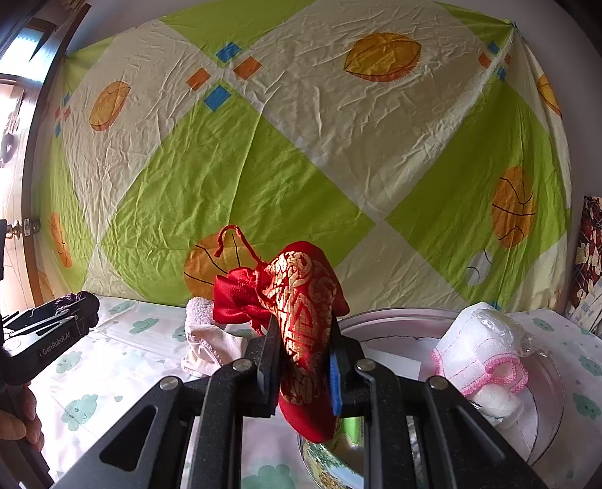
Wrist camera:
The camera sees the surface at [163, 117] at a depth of 337 millimetres.
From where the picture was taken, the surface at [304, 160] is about 336 millimetres away.
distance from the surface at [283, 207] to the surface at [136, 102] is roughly 383 millimetres
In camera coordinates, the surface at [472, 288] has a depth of 367 millimetres.
